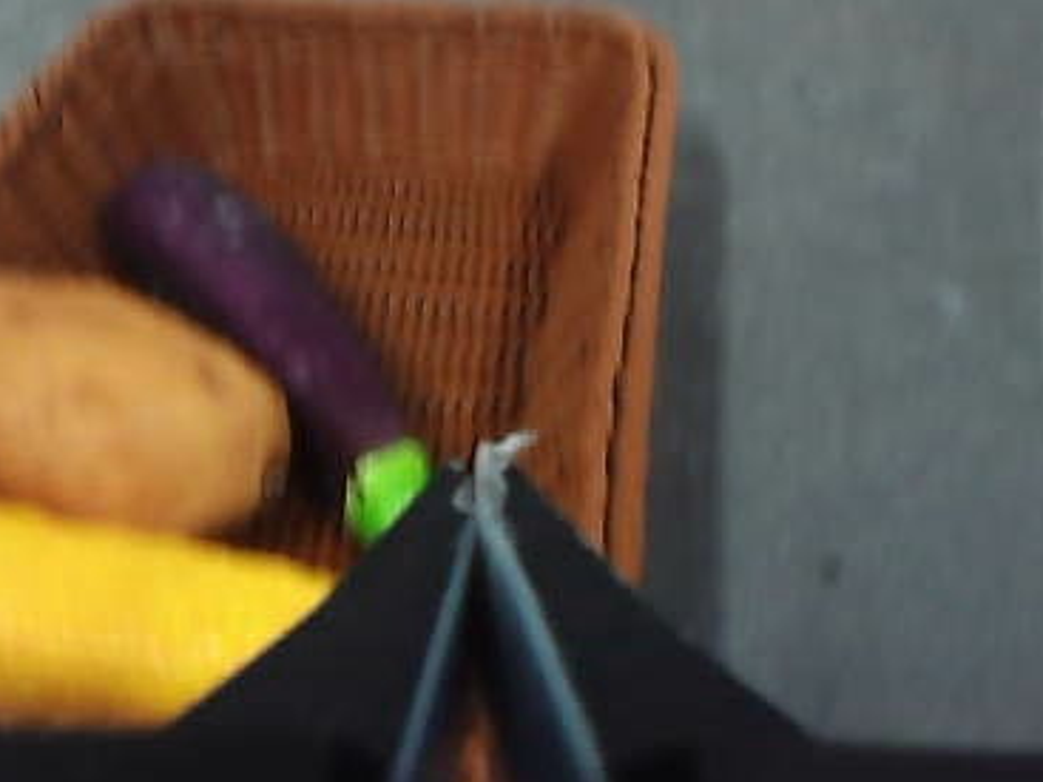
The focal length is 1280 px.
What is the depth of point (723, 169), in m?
0.459
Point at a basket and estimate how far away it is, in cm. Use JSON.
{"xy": [530, 132], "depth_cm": 43.4}
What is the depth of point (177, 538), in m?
0.271
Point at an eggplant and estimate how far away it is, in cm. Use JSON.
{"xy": [262, 314], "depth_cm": 32.1}
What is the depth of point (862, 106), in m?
0.490
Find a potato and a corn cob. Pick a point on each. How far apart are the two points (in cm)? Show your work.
Potato: at (92, 399), depth ≈ 27.5 cm
Corn cob: at (44, 604), depth ≈ 25.0 cm
Difference across the image ≈ 3.7 cm
Depth difference = 27.5 - 25.0 = 2.5 cm
Distance = √(difference across the image² + depth difference²) = √(3.7² + 2.5²) = 4.5 cm
